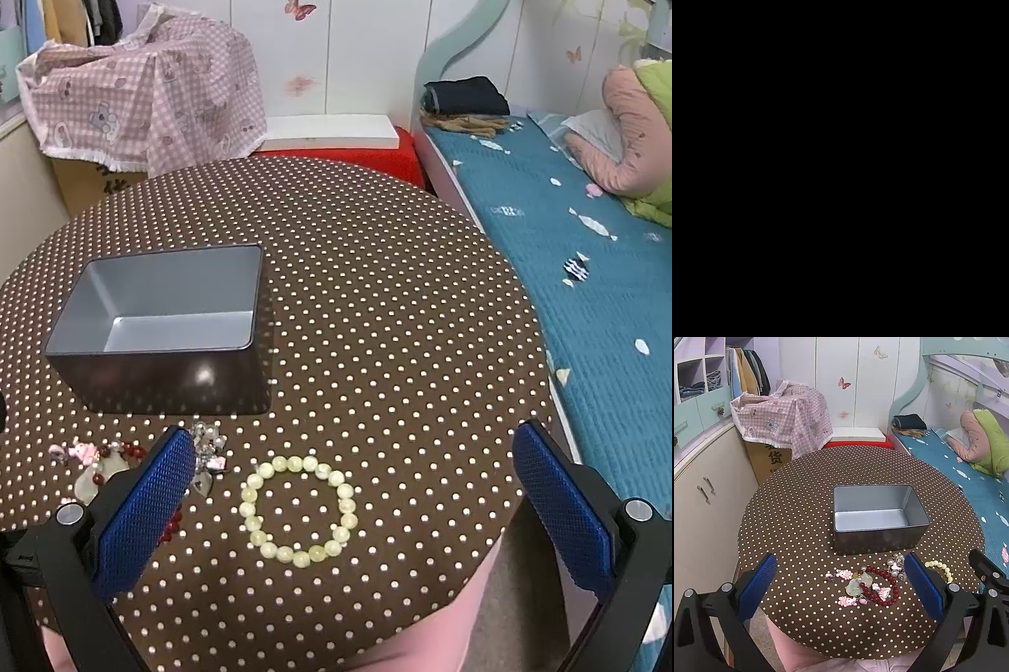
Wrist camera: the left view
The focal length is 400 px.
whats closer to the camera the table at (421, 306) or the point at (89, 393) The point at (89, 393)
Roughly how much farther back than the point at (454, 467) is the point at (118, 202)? ~219 mm
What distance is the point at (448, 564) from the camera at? ~191 mm
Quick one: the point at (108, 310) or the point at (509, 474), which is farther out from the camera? The point at (108, 310)
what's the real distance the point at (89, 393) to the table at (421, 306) ~264 mm
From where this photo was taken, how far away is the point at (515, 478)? ~222 mm
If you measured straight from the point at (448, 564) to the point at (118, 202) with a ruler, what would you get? ~533 mm
